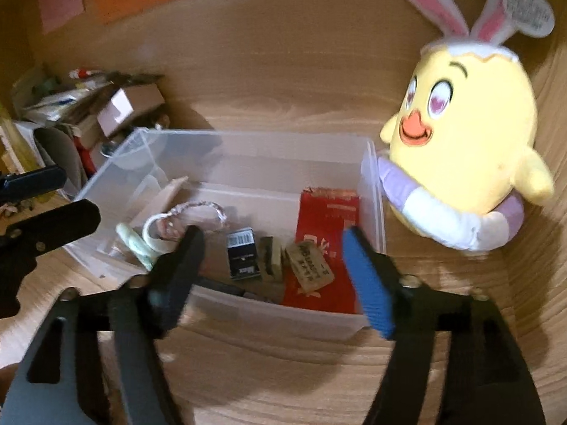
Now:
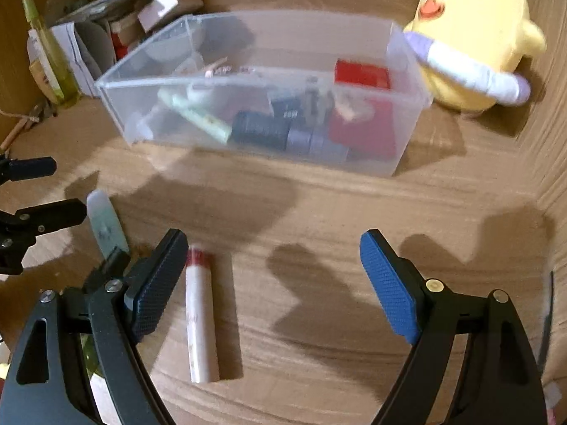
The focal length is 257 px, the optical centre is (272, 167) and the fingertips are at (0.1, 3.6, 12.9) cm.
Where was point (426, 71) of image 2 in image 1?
[401, 221]
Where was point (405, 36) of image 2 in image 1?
[380, 173]
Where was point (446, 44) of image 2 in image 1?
[428, 194]
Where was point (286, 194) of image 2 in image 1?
[240, 360]
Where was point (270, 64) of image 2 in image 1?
[233, 185]
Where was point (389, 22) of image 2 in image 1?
[364, 141]
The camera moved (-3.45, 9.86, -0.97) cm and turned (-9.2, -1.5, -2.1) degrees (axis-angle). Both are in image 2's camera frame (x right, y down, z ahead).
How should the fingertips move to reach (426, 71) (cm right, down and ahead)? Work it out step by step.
In image 1: (401, 221)
Lens distortion: too large to triangulate
Estimated depth ≈ 19.5 cm
Right of the camera ≈ 14.3 cm
Down from the camera ≈ -8.9 cm
From the fingertips = (right, down, depth) − fingertips = (14.3, -8.9, 19.5) − (0.1, 3.6, 12.9) = (14.2, -12.5, 6.6) cm
Would closing now pinch that exact spot? no
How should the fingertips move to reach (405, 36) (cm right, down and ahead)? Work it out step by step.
In image 1: (380, 173)
Lens distortion: too large to triangulate
Estimated depth ≈ 19.2 cm
Right of the camera ≈ 12.3 cm
Down from the camera ≈ -12.1 cm
From the fingertips = (right, down, depth) − fingertips = (12.3, -12.1, 19.2) − (0.1, 3.6, 12.9) = (12.2, -15.7, 6.3) cm
Would closing now pinch that exact spot? no
